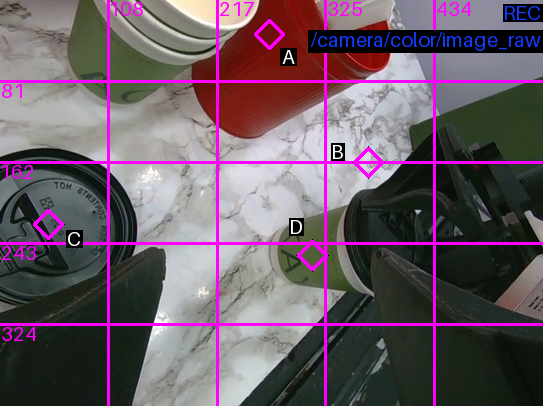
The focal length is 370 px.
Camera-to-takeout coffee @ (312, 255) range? Around 12.5 inches.
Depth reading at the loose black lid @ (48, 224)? It's 8.7 inches away.
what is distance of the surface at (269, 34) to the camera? 10.9 inches from the camera.
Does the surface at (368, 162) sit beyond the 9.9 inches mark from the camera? yes
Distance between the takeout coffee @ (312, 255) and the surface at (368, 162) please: 10.4 inches
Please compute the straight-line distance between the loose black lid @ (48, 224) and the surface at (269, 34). approx 7.8 inches
